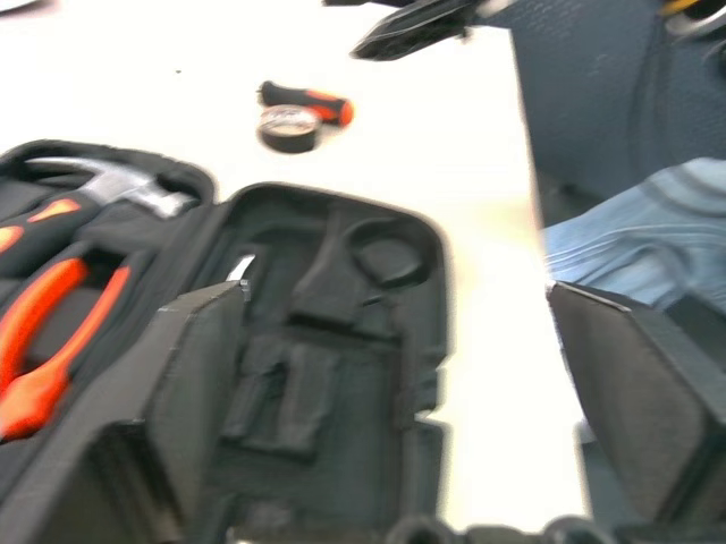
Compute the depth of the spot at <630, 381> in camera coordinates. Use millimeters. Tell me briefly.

Around 73 mm.

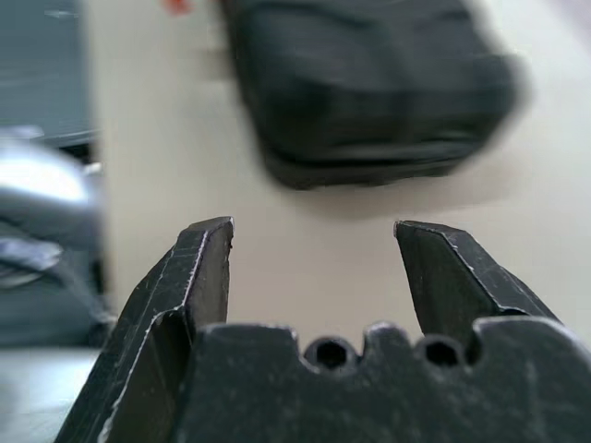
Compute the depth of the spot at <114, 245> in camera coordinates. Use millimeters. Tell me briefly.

Around 165 mm.

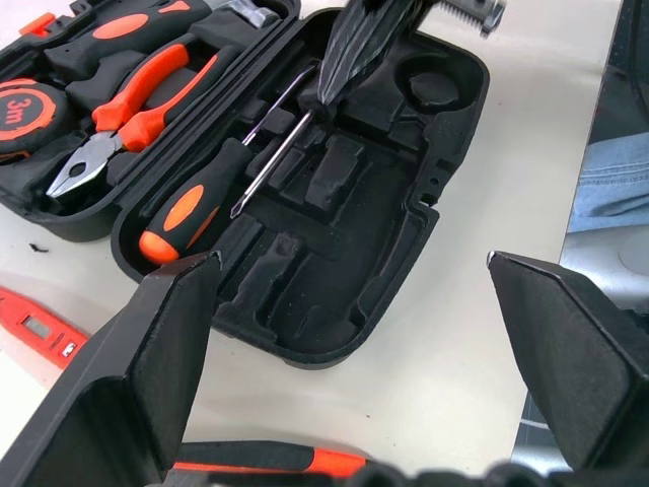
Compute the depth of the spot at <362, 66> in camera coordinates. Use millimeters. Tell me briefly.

Around 218 mm.

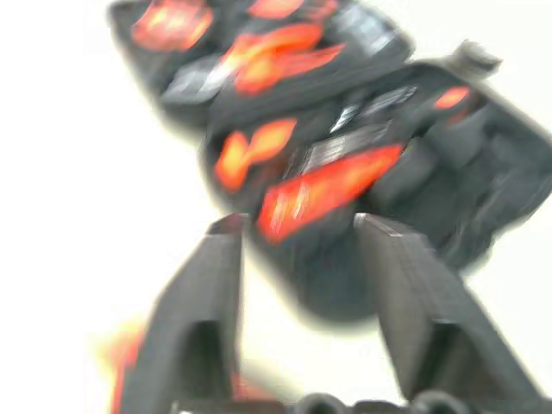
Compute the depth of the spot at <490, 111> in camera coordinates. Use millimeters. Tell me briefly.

Around 268 mm.

